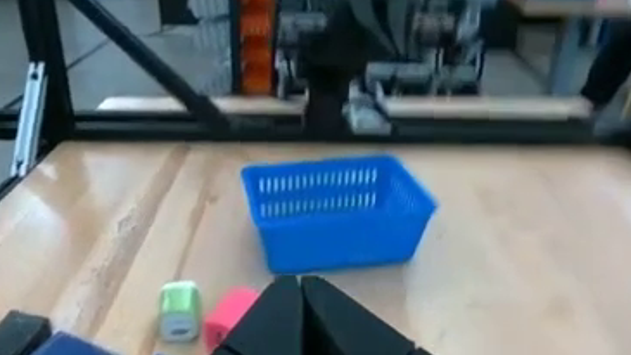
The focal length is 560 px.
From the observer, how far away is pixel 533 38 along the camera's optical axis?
3.28 metres

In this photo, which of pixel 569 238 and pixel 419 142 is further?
pixel 419 142

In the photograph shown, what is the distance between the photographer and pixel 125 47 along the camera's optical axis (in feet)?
2.30

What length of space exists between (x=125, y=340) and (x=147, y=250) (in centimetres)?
12.2

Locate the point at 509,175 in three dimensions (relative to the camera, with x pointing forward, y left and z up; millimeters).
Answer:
(658, -213, 1)

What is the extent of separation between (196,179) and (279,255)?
0.21 m

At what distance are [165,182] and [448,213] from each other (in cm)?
30.7

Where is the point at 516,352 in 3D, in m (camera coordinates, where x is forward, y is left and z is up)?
(0.404, -0.138, -0.122)

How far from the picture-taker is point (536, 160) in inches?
27.47

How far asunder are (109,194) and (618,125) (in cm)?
61.1

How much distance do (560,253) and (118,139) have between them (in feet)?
1.76

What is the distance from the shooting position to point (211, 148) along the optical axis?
2.361ft

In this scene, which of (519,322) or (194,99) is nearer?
(519,322)

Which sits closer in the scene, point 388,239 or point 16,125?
point 388,239

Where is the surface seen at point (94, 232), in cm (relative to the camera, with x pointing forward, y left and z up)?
(52.5, 21.7, -5.4)

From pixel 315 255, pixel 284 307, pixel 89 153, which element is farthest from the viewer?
pixel 89 153

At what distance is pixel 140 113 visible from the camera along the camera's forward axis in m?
0.78

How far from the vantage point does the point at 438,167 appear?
674mm

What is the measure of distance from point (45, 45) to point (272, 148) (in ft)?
1.03

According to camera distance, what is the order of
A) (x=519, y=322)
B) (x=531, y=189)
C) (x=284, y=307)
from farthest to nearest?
(x=531, y=189) → (x=519, y=322) → (x=284, y=307)

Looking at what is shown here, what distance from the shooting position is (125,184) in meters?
0.62

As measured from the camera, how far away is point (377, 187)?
1.844 feet

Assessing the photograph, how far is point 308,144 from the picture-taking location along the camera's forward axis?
0.72 meters
